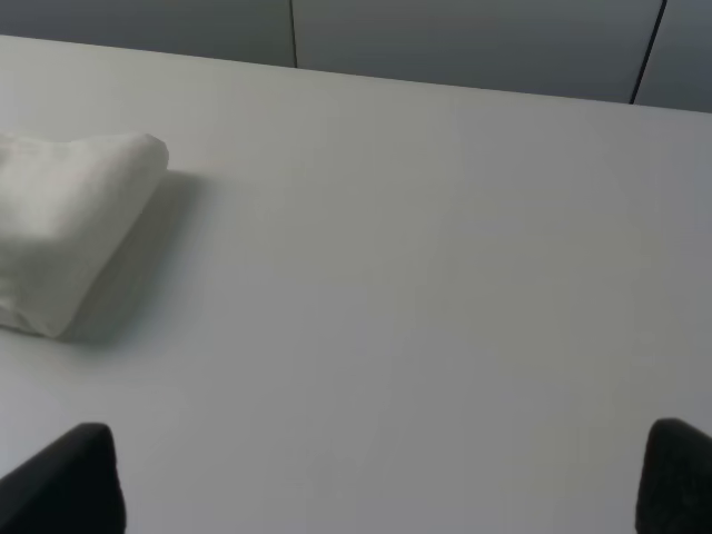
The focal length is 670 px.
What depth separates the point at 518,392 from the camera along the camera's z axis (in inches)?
16.86

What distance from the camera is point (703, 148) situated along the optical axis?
0.590m

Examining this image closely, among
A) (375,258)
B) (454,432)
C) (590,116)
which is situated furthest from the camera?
(590,116)

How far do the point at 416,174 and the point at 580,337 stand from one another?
0.198m

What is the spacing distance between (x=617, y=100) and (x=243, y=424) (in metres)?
0.542

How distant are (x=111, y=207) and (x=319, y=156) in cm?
18.4

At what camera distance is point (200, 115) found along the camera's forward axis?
0.627 metres

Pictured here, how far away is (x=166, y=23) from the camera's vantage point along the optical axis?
756 mm

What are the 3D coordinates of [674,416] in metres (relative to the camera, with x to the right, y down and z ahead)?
(0.197, 0.089, 0.416)

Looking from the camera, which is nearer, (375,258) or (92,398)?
(92,398)

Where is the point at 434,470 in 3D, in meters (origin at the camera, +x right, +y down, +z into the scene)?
(0.047, 0.116, 0.394)

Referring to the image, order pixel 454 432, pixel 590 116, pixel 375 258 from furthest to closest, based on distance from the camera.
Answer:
pixel 590 116 > pixel 375 258 > pixel 454 432

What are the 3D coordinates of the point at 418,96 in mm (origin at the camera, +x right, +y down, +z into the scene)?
(63, -169, 648)

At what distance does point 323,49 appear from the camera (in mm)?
739

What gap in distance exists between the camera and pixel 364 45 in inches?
28.58

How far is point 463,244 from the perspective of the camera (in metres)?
0.515

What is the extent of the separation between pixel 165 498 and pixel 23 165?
298 mm

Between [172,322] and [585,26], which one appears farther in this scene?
[585,26]

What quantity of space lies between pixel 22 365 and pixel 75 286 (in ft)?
0.197

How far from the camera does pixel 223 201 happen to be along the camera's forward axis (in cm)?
54.7

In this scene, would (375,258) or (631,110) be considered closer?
(375,258)

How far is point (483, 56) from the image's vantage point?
71.1 cm

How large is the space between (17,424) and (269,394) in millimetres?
153
